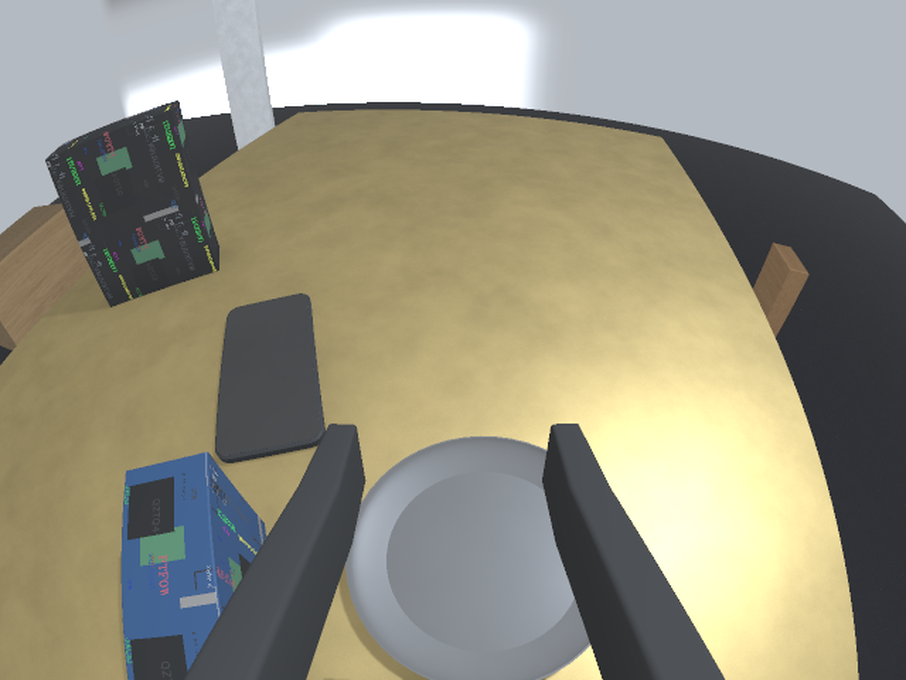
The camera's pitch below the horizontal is 44°.
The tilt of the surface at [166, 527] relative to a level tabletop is 0°.
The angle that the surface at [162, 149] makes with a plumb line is 0°.
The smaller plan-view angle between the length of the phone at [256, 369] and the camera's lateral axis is 73°.
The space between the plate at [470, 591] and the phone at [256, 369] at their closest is 52 mm.
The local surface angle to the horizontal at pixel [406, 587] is 0°.
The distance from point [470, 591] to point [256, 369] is 215 mm.
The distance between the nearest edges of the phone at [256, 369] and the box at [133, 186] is 86 mm.
